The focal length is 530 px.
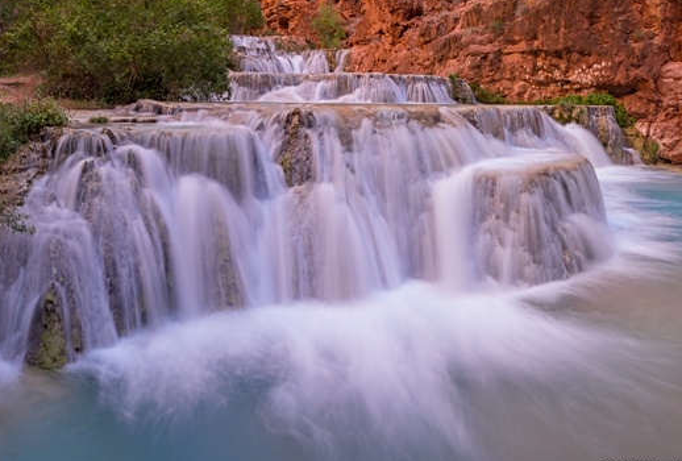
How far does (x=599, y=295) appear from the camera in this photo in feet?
18.7

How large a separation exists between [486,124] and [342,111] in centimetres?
373

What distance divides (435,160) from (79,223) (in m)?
4.63

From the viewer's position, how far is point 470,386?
4209 mm

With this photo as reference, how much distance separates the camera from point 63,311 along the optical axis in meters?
4.66

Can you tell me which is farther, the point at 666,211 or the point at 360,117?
the point at 666,211

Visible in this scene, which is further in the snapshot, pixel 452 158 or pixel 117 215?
pixel 452 158

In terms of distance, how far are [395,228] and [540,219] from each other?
1.77 meters

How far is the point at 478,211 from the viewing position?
21.8ft

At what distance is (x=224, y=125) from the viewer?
22.5 ft

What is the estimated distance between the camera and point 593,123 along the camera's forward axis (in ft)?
42.6

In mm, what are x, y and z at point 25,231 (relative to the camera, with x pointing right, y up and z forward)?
(-2752, -3, 4726)

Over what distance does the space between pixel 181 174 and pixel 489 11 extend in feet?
43.6

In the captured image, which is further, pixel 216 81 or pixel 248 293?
pixel 216 81

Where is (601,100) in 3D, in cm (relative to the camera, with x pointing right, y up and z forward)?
(704, 351, 1397)

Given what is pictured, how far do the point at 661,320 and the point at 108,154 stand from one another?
19.1 ft

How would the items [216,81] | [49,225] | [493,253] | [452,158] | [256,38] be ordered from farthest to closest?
1. [256,38]
2. [216,81]
3. [452,158]
4. [493,253]
5. [49,225]

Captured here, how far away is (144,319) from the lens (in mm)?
5174

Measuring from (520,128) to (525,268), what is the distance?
18.9 ft

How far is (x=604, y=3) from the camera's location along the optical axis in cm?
1394

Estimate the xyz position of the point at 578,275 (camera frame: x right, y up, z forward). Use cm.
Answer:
(287, -55, 630)

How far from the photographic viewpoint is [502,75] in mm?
15562

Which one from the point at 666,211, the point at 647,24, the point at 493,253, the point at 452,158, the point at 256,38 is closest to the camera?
the point at 493,253
